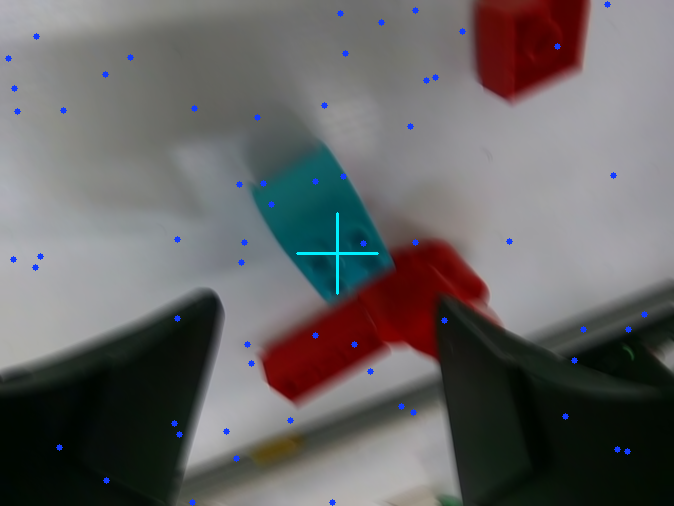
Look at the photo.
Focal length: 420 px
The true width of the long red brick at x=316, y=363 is 37 mm.
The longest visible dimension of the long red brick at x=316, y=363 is 62 mm.
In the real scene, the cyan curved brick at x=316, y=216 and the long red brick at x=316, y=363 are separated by 109 mm, point to point.
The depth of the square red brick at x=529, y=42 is 143 mm.
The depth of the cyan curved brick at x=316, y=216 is 140 mm.
